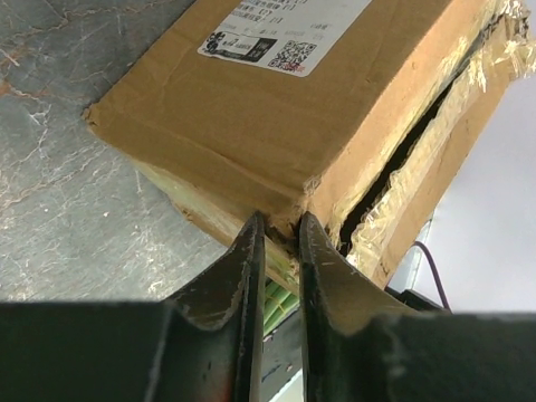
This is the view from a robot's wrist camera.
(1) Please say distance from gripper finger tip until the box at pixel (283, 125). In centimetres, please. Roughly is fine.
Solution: 3
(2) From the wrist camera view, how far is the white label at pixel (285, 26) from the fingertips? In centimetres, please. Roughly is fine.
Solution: 9
